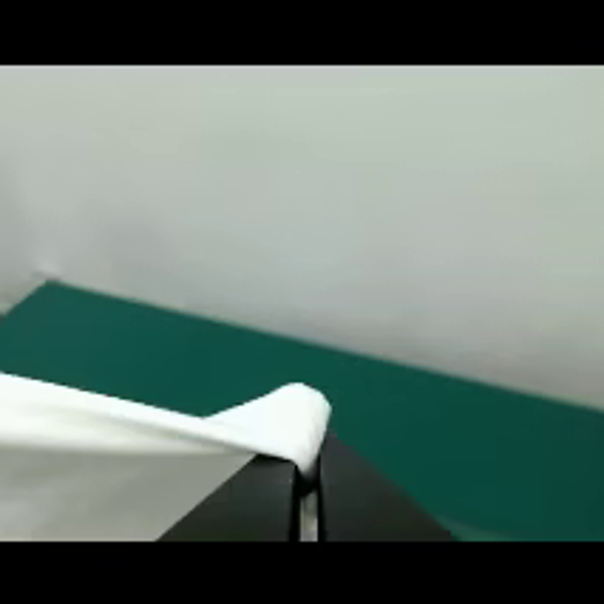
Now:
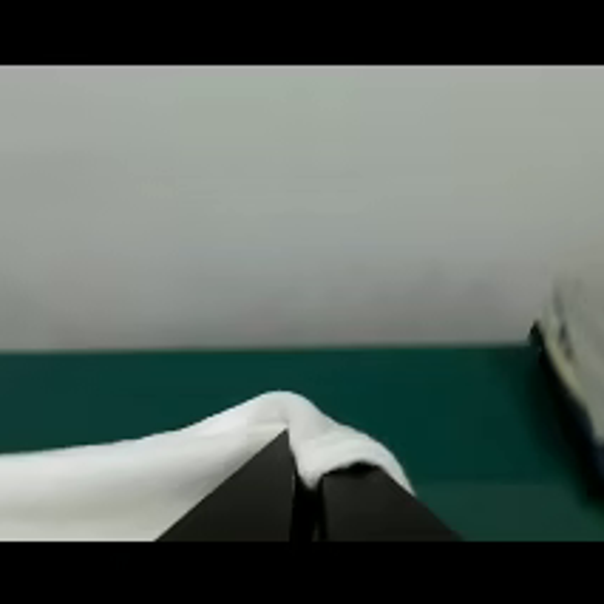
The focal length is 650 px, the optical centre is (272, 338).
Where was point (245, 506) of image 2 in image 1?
on the gripper
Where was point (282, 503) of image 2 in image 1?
on the gripper
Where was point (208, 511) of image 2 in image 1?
on the gripper
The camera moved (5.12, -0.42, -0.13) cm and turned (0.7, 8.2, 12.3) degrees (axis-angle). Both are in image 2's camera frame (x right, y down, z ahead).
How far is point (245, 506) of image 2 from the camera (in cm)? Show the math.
In image 1: it moves with the camera, so can't triangulate
Depth ≈ 11.4 cm
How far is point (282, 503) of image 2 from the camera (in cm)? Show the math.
In image 1: it moves with the camera, so can't triangulate
Depth ≈ 11.6 cm
